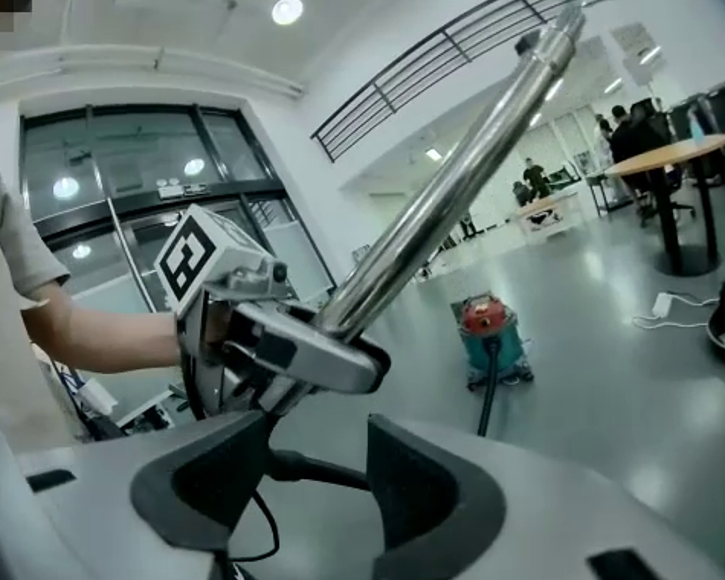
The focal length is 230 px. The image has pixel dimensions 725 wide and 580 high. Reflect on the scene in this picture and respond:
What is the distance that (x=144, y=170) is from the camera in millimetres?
1971

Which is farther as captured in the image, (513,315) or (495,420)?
(513,315)

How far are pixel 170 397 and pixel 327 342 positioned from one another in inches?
101.72

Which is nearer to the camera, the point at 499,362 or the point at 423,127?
the point at 499,362

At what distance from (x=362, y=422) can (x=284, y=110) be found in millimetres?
5556

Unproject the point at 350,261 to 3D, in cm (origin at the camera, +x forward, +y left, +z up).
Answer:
(408.0, 20.8, 50.0)

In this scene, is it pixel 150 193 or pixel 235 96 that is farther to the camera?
pixel 235 96

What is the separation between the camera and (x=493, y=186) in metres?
7.90

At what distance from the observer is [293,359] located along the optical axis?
0.13m

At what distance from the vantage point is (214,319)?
0.472 ft

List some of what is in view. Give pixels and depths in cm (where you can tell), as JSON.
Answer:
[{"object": "vacuum cleaner", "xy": [490, 336], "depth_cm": 116.6}, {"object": "tube", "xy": [460, 183]}]

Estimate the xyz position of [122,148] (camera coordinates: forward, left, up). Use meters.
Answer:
(1.743, 2.952, 1.947)

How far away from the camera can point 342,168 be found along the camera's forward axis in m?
4.42

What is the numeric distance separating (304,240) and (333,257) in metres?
0.57

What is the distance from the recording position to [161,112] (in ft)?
7.41

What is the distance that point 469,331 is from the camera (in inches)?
49.52

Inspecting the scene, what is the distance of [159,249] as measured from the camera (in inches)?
75.25

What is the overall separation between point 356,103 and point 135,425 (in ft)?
19.39
